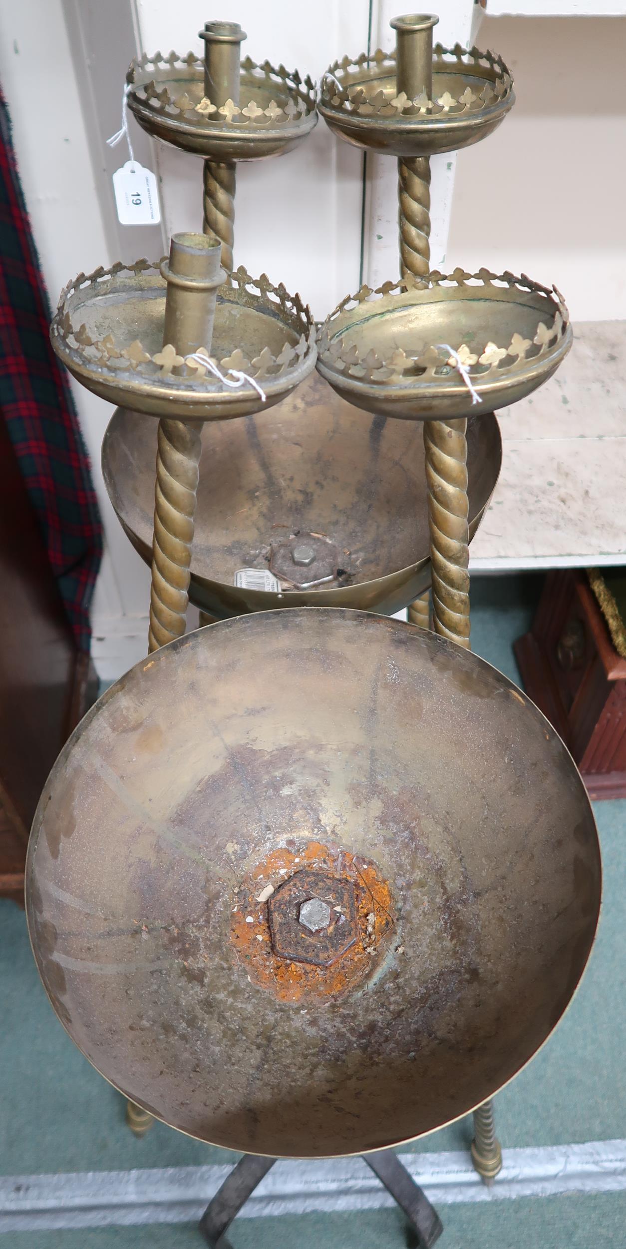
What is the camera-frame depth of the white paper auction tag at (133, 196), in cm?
94.0
